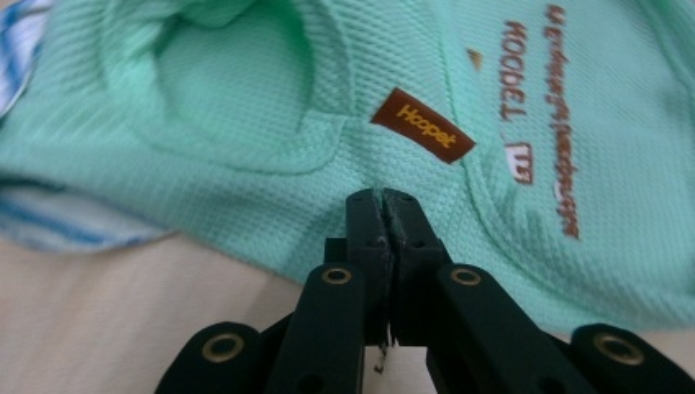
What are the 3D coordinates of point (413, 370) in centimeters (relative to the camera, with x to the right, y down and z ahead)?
(1.7, 4.4, 9.0)

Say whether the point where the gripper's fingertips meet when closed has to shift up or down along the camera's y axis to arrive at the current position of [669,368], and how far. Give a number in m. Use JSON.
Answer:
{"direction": "down", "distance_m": 0.017}

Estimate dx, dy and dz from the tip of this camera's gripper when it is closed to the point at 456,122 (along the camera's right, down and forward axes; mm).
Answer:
(27, -32, 5)

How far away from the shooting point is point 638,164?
0.461ft

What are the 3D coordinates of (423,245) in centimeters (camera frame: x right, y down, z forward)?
(1.6, 1.0, 7.7)

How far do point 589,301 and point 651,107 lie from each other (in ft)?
0.318

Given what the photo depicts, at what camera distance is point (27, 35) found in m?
0.101

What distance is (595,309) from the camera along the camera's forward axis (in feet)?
0.363

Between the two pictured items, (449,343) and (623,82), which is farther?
(623,82)

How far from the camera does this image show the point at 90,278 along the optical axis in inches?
4.29

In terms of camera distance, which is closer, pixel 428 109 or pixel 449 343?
pixel 449 343

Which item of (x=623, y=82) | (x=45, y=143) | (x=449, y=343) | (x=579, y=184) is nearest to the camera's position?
(x=449, y=343)

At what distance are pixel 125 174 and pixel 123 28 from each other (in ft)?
0.140

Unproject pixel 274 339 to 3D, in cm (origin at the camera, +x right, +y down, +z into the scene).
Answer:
(-1.3, 2.5, 6.2)

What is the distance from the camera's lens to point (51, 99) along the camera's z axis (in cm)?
9.7

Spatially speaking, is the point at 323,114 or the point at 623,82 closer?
the point at 323,114

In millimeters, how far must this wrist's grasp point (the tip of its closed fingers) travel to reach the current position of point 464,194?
30

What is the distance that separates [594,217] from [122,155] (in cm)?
15.8

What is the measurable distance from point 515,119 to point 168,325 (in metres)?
0.137

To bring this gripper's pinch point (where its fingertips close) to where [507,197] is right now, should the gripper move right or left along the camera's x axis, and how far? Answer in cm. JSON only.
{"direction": "right", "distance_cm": 4.4}

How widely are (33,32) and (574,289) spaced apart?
18.1 cm

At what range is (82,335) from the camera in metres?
0.105

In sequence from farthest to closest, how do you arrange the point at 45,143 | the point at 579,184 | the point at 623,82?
the point at 623,82
the point at 579,184
the point at 45,143

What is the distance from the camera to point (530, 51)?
148mm

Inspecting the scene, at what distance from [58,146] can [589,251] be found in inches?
6.48

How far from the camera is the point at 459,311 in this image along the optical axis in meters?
0.062

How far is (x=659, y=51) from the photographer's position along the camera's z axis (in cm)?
15.6
